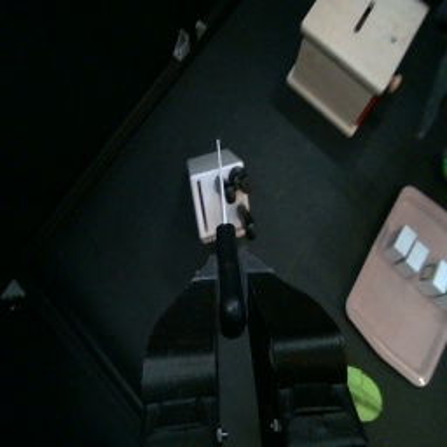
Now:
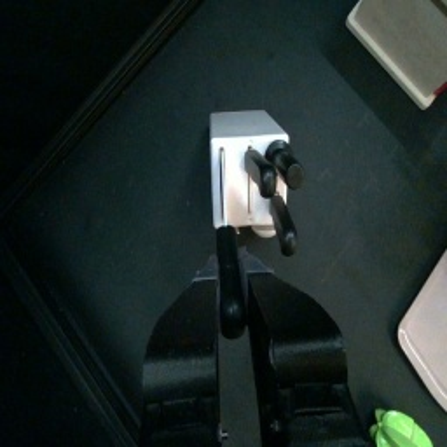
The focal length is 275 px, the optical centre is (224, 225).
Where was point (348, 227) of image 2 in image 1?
[300, 233]
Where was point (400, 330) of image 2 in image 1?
[348, 305]
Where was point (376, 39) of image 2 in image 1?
[309, 90]
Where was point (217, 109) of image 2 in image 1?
[192, 156]
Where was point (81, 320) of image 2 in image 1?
[94, 335]
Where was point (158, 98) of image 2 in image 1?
[147, 154]
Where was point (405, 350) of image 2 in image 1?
[353, 320]
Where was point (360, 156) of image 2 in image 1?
[305, 178]
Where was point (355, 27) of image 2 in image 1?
[293, 83]
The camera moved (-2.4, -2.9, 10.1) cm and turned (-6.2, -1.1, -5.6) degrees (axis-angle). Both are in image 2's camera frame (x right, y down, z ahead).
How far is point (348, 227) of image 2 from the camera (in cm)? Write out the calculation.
In image 1: (300, 233)
Lens distortion: small
With the camera's turn undone = (300, 233) rotated by (6.2, 1.1, 5.6) degrees = (306, 211)
Parallax in x = 306 − 348 = -42 px
Pixels from centre = 306 − 224 = 82 px
Depth = (focal length × move right − pixels from centre × move ahead) / parallax = (275 × (-2.4) − 82 × 10.1) / (-42) = (-660 − 828.2) / (-42) = -1488.2 / (-42) = 35.4 cm
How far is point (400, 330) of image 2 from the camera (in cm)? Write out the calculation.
In image 1: (348, 305)
Lens distortion: small, but non-square pixels can throw off triangulation
Depth ≈ 33.6 cm
